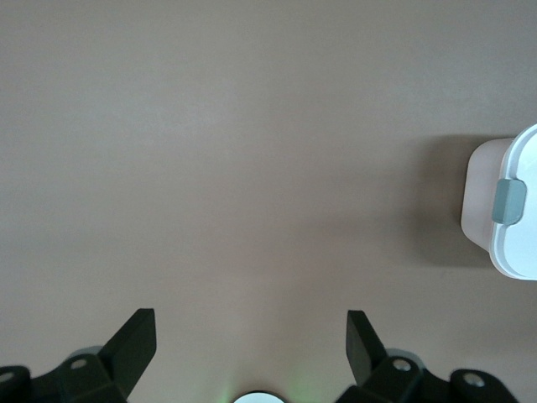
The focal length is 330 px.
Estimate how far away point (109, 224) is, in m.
0.642
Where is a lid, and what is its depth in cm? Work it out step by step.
Position in the image: (513, 243)
Edge pixels: (513, 140), (513, 277)
Span in pixels = 277 − 140 = 137 px
Actual span ≈ 20.6 cm
Depth = focal length × actual span / span in pixels = 330 × 20.6 / 137 = 49.6 cm
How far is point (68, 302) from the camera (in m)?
0.676
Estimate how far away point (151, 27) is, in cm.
56.9
